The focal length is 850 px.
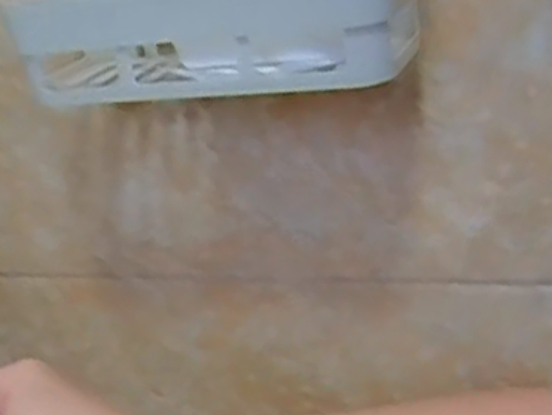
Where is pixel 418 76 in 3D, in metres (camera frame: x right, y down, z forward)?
(0.092, -0.085, 0.549)

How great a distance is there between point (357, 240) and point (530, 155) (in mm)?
142

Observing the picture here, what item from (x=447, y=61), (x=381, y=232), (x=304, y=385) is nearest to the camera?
(x=447, y=61)

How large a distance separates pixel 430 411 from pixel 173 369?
0.424 meters

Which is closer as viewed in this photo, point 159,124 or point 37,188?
point 159,124

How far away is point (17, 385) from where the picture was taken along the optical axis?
377 mm

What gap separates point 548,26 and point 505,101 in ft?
0.179

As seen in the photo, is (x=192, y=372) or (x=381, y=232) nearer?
(x=381, y=232)

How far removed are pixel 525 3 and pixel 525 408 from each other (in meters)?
0.269

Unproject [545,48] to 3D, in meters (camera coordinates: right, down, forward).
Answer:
(0.165, -0.098, 0.515)

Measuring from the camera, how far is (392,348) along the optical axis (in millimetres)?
649

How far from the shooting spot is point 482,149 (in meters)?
0.562

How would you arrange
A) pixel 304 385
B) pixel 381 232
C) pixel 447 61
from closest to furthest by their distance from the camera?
pixel 447 61 → pixel 381 232 → pixel 304 385

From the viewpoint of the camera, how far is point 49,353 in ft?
2.543

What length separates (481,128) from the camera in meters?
0.555

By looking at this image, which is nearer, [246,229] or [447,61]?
[447,61]

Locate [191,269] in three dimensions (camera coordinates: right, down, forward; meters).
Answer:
(-0.067, 0.050, 0.684)

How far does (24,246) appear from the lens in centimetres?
72.9

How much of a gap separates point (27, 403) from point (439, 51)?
0.321m

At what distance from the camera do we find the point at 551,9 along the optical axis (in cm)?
50.3

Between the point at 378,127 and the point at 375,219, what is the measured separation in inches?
2.84

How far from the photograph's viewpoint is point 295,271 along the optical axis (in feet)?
2.125

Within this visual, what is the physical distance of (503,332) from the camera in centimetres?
61.6
